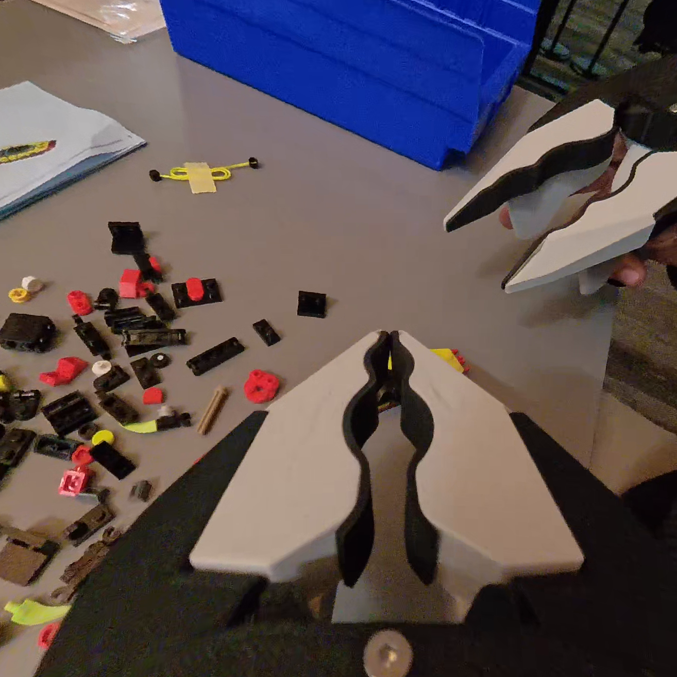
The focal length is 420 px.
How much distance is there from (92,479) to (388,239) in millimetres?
226

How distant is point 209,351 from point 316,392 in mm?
139

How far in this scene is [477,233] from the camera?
1.060ft

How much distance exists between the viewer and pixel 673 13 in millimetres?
1697

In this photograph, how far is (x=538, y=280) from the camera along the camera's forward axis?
0.174 meters

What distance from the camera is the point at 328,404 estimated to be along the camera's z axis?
9.8cm

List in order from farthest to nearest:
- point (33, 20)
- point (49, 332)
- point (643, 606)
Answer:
point (33, 20)
point (49, 332)
point (643, 606)

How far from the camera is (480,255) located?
30.7 cm

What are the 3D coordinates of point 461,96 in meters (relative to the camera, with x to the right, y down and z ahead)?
(0.094, -0.178, 0.314)

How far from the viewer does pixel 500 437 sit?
8.3cm

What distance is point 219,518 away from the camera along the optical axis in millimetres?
72

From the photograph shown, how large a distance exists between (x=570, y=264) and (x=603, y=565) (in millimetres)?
145

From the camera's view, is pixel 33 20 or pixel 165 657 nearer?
pixel 165 657

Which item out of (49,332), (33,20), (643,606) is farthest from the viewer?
(33,20)

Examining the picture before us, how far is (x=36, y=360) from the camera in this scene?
0.731ft

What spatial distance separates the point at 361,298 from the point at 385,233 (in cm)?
6.9

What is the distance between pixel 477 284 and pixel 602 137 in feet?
0.378

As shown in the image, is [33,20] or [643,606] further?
[33,20]

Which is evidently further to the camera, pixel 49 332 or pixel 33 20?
pixel 33 20

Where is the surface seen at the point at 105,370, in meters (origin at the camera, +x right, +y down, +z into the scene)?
(-0.110, 0.017, 0.218)

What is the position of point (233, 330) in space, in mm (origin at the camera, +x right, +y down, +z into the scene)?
(-56, -3, 244)

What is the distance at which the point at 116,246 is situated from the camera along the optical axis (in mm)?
268

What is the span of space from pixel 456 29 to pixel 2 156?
300 millimetres
